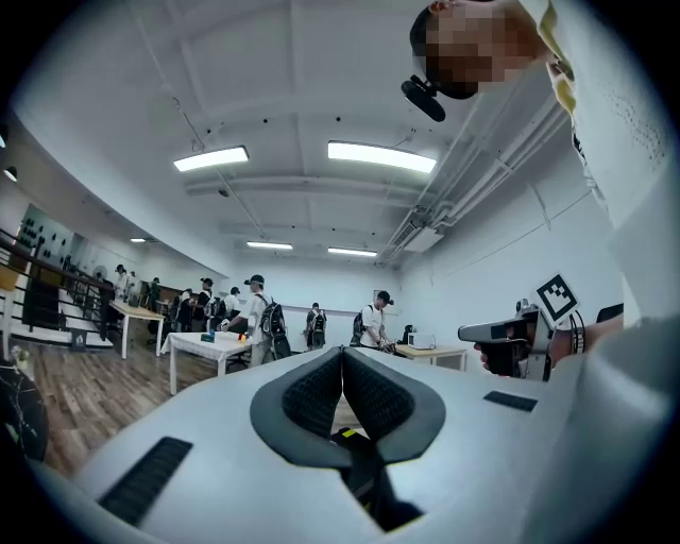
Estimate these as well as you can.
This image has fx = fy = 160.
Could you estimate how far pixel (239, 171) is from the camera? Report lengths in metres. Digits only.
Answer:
2.77
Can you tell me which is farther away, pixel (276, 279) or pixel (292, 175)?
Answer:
pixel (276, 279)
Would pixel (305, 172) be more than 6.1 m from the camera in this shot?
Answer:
No
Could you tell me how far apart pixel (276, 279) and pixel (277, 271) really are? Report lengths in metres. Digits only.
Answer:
0.33
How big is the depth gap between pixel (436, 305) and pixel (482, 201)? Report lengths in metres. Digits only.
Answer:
1.27
